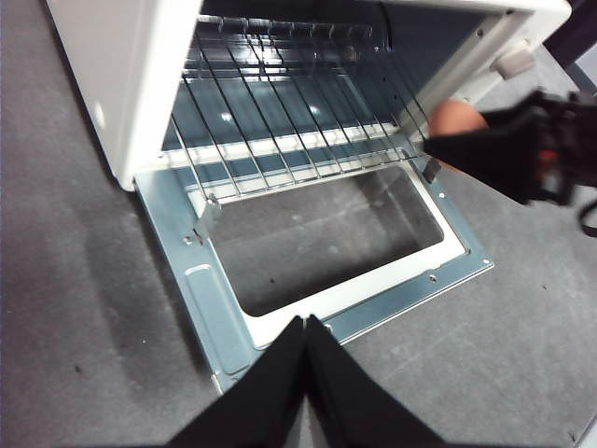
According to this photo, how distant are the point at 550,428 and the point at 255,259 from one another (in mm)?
326

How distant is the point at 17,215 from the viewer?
28.7 cm

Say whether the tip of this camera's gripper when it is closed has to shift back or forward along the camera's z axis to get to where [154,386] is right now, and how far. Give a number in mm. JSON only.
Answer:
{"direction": "forward", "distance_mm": 151}

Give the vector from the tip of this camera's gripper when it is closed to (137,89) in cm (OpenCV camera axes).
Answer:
(-9.0, -10.1, 10.2)

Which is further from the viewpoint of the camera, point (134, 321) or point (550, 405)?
point (550, 405)

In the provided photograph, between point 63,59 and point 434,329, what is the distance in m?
0.408

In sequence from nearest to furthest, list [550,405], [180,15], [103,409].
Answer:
[180,15] → [103,409] → [550,405]

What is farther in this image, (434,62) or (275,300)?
(434,62)

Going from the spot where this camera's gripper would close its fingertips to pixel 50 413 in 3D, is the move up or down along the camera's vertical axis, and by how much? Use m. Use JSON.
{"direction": "down", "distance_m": 0.079}

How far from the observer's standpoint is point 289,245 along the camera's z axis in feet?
1.229

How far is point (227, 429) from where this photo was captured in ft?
0.230

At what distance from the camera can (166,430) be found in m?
0.265

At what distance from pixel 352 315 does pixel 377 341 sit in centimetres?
6.4

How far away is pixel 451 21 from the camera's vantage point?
1.212 feet

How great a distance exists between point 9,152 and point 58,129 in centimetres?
4.0

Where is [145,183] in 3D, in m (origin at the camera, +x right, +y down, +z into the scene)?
(-0.111, -0.029, 0.297)

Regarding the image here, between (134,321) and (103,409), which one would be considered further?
(134,321)

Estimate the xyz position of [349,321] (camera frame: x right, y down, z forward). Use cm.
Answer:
(3.3, 7.2, 31.5)

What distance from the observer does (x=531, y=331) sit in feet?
1.506

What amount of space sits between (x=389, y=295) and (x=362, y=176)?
6.28 inches

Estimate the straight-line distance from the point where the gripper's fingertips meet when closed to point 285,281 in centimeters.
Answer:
23.4

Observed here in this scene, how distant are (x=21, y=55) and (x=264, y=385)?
0.386 meters

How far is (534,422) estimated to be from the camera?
0.400 m

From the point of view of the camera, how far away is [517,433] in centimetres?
38.4

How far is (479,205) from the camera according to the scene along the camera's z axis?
53.3 cm

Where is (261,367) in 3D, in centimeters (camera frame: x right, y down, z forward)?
(-0.9, 3.0, 9.1)

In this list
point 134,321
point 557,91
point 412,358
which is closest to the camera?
point 134,321
